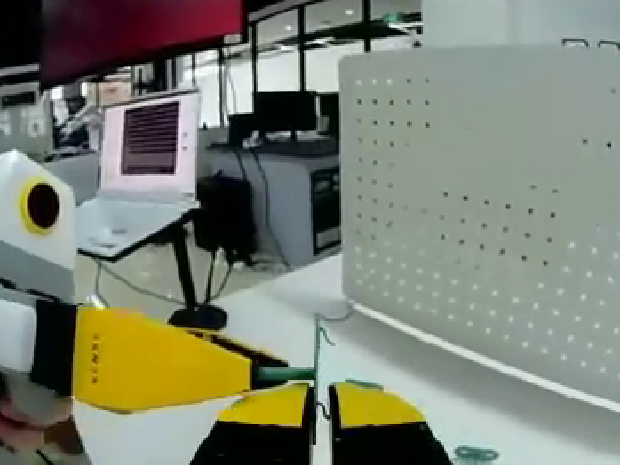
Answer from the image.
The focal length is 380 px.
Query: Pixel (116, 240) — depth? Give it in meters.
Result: Around 0.592 m.
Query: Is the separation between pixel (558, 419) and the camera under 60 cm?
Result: Yes
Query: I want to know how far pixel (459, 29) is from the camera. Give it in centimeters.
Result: It's roughly 224.5 cm from the lens.
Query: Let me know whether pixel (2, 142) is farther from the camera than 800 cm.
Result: No
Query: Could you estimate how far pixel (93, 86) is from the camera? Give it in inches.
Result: Roughly 177.5 in.
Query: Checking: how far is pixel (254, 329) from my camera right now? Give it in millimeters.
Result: Somewhere near 527 mm.
